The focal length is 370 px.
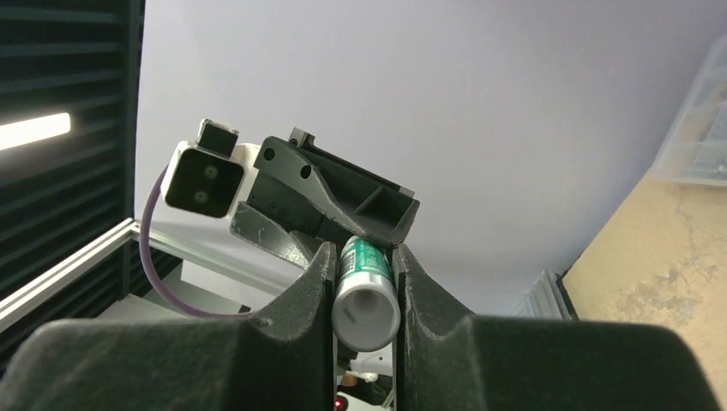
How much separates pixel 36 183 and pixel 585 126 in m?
2.703

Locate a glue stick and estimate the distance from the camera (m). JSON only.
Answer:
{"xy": [367, 308], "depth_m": 0.106}

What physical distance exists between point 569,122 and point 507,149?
4.25 inches

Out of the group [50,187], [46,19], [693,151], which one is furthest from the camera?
[50,187]

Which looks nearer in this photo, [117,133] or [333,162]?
[333,162]

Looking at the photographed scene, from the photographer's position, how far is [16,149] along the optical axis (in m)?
1.930

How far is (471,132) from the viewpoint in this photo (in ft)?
2.175

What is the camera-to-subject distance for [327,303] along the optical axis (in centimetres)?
10.2

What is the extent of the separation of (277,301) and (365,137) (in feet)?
2.075

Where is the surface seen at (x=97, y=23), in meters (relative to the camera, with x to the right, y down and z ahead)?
(-1.479, -1.014, 1.990)

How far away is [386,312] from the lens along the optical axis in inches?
4.16

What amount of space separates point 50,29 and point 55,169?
832 mm

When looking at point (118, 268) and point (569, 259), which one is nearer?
point (569, 259)

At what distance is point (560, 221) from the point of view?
0.711 m

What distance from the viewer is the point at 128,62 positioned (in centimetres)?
226.0

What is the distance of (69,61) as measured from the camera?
1954mm

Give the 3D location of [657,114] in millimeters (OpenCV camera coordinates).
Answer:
(461, -155, 591)

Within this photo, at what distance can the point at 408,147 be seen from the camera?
0.698m
